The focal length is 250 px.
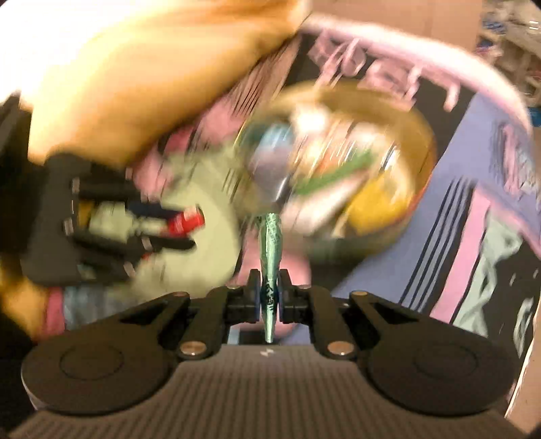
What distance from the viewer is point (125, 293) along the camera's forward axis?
1.092 ft

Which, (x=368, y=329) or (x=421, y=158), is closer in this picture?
(x=368, y=329)

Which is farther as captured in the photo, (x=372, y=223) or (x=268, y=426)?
(x=372, y=223)

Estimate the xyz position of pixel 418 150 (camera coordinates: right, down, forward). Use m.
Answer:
(0.233, -0.112, 0.340)

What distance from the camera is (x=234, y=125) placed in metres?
0.475

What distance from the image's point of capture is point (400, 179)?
1.103 feet

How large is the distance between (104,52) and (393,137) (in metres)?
0.559

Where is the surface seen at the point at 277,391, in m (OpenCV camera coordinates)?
(0.001, 0.036, 0.045)

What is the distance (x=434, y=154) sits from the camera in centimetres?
36.5

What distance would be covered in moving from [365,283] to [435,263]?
0.104m

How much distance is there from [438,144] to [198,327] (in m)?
0.479

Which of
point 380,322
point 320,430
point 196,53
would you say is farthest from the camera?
point 196,53

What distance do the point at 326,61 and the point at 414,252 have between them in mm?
515

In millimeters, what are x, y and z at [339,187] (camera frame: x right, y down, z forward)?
(88, -42, 313)

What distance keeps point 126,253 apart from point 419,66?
0.725 m

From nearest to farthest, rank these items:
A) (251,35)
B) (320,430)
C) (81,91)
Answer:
(320,430), (81,91), (251,35)

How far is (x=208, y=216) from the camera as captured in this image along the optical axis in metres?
0.384

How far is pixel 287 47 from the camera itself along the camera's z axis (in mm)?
600

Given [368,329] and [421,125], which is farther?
[421,125]

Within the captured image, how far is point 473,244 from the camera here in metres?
0.277

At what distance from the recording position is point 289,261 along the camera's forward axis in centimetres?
32.5

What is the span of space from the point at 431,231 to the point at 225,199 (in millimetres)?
316

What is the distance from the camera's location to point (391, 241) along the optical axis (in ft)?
1.015
